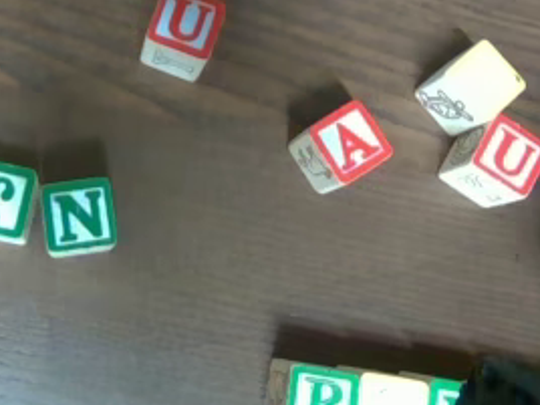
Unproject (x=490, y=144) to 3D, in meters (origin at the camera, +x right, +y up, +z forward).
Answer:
(0.098, 0.027, 0.324)

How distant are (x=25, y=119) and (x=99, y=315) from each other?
0.320ft

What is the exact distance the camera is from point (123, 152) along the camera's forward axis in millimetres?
304

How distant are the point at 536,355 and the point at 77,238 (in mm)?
227

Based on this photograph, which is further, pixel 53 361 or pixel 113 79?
pixel 113 79

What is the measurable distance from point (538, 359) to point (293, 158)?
0.15 m

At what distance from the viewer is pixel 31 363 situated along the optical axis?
0.28 m

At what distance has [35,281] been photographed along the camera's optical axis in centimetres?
28.3

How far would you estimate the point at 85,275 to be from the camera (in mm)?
290

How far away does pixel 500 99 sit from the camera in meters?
0.33

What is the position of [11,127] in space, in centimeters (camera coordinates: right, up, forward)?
(-12.1, 3.5, 29.0)

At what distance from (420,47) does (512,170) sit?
0.08 metres

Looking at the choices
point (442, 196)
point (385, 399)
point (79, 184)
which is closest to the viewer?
point (79, 184)

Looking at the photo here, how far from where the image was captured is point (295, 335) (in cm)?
31.5

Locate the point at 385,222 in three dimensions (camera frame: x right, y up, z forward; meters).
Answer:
(0.053, -0.009, 0.336)

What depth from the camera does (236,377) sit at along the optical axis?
30.4 cm

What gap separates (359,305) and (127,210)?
0.12 metres

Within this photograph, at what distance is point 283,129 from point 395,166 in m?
0.06

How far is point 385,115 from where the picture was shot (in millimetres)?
345

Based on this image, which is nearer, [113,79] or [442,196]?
[113,79]

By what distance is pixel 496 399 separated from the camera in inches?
3.63

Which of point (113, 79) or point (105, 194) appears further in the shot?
point (113, 79)

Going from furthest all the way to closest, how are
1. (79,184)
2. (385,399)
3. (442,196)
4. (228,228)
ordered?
(442,196)
(228,228)
(385,399)
(79,184)
